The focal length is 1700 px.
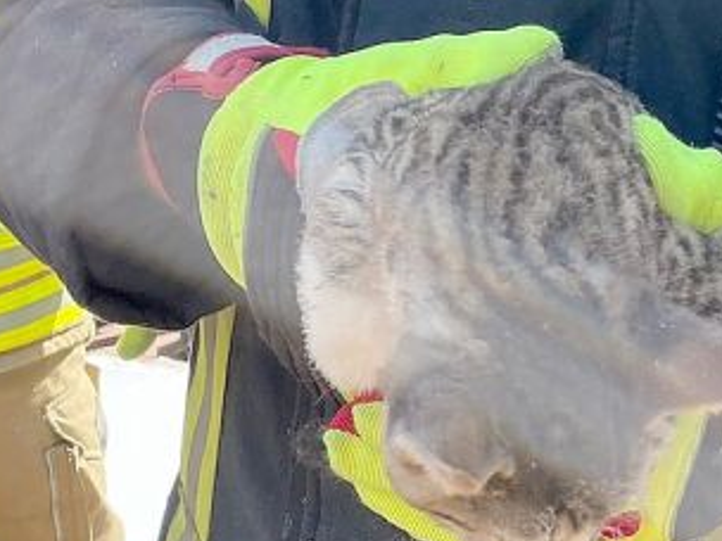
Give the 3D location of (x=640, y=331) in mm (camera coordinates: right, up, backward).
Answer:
(169, -37, -1024)

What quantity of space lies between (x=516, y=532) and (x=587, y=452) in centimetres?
8

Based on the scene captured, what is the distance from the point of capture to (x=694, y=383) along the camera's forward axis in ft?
3.33

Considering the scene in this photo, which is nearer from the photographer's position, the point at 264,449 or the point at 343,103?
the point at 343,103

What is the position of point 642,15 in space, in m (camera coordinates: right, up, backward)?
(0.22, 0.20, -1.31)

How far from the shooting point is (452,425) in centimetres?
102

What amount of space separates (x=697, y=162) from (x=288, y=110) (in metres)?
0.28

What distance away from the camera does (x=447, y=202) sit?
1.05m

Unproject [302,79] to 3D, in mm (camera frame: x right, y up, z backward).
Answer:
(-39, 133, -1201)

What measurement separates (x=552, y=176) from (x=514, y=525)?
0.22m

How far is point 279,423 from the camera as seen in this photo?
1491 mm

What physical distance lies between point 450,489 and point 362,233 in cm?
17

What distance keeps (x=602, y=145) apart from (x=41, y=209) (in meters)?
0.52

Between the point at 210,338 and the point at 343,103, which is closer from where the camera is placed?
the point at 343,103

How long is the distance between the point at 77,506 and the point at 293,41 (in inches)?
68.1

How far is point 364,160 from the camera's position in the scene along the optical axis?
1091mm

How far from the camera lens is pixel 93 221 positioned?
4.55 feet

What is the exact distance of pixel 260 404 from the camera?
151 centimetres

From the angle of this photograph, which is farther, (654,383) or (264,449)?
(264,449)

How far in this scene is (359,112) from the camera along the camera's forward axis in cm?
112

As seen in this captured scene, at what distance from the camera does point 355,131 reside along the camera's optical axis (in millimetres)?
1110
